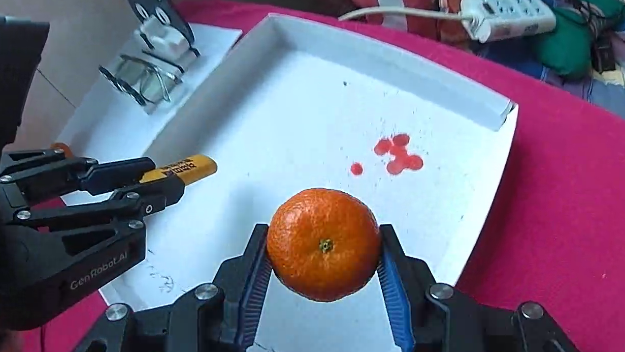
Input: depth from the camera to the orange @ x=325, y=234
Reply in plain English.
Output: The camera is 9.9 cm from the orange @ x=325, y=234.
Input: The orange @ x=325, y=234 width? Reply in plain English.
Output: I'd put it at 3.9 cm.
